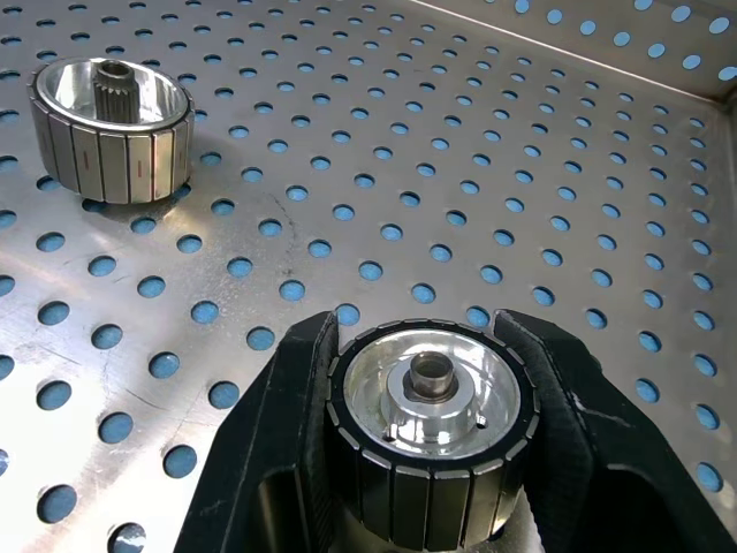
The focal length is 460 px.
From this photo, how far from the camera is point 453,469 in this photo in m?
0.07

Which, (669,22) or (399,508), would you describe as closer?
(399,508)

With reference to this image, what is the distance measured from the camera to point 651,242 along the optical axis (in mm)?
153

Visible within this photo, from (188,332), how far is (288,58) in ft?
0.43

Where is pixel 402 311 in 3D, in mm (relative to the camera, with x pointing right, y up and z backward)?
(11, -9, -123)

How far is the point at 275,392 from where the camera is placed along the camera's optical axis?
0.228 feet

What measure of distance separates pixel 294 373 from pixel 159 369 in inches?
1.95

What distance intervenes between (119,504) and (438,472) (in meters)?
0.07

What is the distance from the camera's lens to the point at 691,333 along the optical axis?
0.433 feet

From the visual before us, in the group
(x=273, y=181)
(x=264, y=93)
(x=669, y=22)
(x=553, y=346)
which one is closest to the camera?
(x=553, y=346)

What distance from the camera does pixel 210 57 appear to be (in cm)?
18.3

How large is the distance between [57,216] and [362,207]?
8.8 cm

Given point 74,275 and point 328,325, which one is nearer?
point 328,325

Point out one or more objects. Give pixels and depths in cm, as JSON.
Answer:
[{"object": "metal roller", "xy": [433, 444], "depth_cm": 7.3}]

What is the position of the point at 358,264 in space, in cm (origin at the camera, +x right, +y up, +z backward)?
(-0.1, 0.4, -13.0)

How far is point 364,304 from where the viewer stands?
12.3 centimetres

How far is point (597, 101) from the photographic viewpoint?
0.20 meters

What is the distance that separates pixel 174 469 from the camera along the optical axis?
9.4 centimetres
